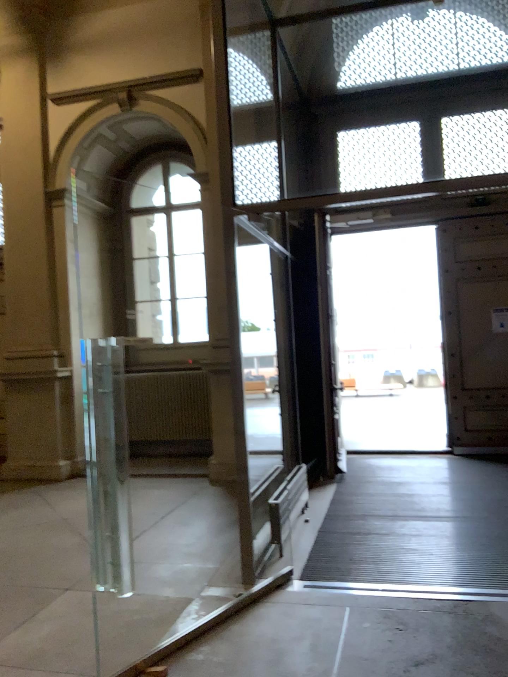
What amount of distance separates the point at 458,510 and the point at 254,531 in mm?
1685

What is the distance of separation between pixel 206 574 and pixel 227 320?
5.34 ft

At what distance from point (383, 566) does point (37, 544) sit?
8.44ft

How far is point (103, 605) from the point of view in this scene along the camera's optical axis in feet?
10.7

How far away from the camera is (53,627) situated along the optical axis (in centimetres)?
305

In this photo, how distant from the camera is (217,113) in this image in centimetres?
356

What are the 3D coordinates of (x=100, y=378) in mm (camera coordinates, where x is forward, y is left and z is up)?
(2609, 710, -191)

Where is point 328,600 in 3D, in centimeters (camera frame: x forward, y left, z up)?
(318, -41, -148)

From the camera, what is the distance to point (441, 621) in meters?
2.87

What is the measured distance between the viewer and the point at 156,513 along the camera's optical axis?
492 cm

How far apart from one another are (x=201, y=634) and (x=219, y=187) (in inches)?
99.9

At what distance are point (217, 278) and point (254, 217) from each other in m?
0.46

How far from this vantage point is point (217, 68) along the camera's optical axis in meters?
3.56

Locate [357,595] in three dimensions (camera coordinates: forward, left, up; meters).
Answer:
(3.20, -0.58, -1.46)

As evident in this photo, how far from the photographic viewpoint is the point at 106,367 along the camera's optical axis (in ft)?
8.54

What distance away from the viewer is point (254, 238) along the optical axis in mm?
3711

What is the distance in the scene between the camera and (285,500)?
4.88 metres
